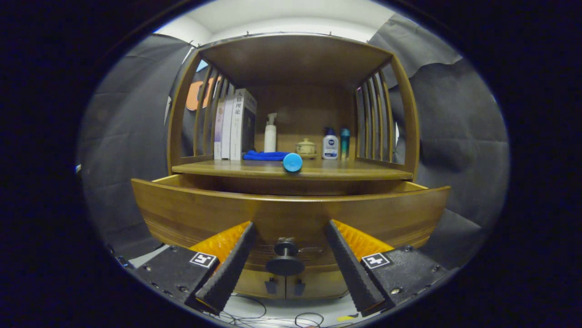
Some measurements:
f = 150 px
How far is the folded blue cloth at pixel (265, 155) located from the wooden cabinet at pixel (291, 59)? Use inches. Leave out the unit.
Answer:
15
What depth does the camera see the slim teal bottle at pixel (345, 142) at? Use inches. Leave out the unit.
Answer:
22
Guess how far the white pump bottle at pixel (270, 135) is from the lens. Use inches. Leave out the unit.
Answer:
20
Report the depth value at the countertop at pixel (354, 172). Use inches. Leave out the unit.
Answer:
10
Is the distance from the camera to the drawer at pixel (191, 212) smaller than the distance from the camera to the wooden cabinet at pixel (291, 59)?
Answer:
Yes
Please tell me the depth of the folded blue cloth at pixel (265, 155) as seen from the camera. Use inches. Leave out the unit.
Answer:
17
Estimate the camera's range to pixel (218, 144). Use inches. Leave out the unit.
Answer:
16
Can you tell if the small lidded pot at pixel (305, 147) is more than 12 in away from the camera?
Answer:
Yes
